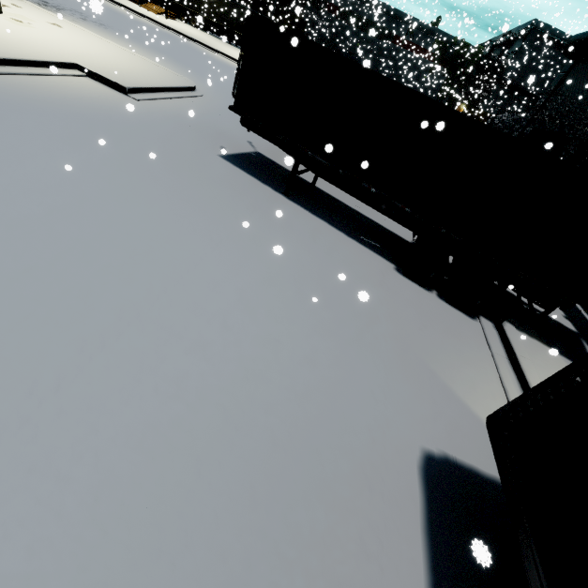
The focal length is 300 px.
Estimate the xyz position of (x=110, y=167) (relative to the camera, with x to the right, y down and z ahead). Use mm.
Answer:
(-4168, -2878, 6816)

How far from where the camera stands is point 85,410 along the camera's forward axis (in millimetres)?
3172

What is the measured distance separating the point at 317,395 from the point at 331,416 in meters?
0.35

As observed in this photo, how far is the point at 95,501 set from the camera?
2.68 m

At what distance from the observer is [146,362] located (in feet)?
12.4

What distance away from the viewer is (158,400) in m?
3.49

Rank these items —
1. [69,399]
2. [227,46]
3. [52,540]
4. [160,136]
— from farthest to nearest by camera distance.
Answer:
1. [227,46]
2. [160,136]
3. [69,399]
4. [52,540]

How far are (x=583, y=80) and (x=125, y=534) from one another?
2672 centimetres

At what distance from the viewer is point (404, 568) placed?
3.13m

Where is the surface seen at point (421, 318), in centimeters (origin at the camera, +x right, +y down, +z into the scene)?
(288, 55, 676)

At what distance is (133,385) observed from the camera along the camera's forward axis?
351 centimetres

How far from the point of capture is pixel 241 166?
9.60 meters

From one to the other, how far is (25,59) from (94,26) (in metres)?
12.0

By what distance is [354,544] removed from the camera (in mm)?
3133

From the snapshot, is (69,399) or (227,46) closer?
(69,399)

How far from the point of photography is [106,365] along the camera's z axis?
3577 millimetres

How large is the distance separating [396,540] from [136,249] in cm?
551

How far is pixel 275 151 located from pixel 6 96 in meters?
7.90

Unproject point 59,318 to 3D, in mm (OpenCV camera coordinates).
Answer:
(-2959, 306, 3798)

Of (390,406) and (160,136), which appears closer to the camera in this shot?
(390,406)

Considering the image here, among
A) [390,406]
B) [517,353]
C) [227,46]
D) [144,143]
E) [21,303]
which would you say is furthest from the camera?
[227,46]

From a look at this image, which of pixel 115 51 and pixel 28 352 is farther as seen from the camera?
pixel 115 51

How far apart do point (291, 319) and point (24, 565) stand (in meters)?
3.93
